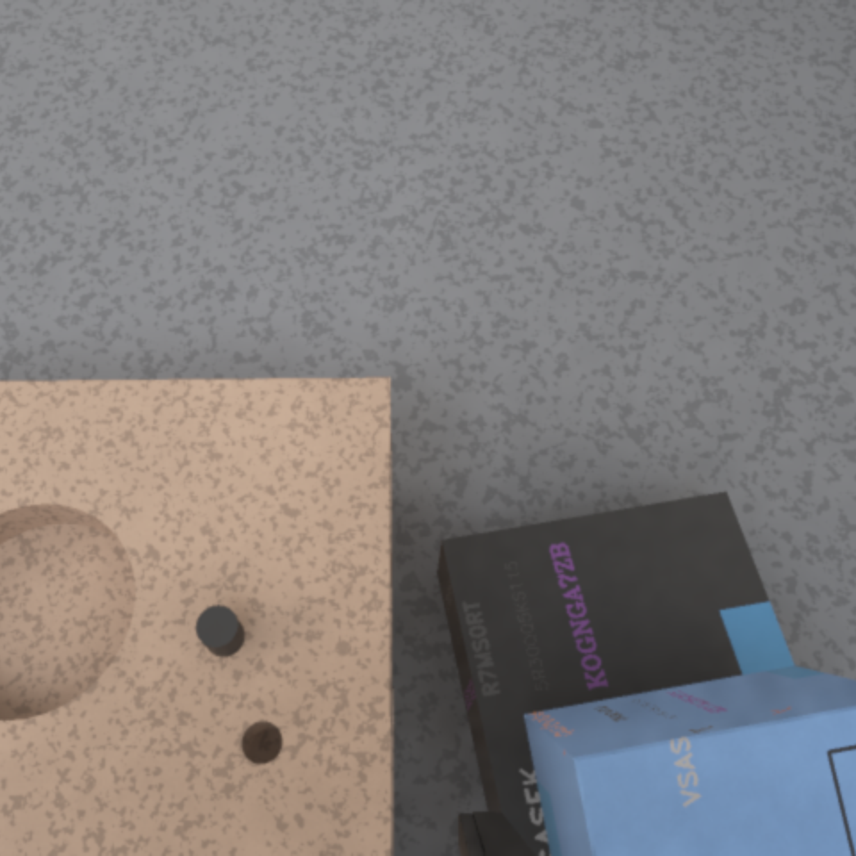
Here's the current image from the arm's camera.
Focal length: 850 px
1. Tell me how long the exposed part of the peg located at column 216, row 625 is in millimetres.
9 mm.
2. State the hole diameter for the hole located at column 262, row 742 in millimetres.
8 mm.
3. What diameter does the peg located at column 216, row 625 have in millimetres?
8 mm.
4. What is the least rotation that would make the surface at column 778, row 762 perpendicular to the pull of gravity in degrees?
18 degrees.
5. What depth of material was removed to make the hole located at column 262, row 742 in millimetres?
11 mm.
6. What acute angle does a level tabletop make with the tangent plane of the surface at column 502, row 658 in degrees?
0 degrees.
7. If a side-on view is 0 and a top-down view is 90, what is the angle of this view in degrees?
63 degrees.
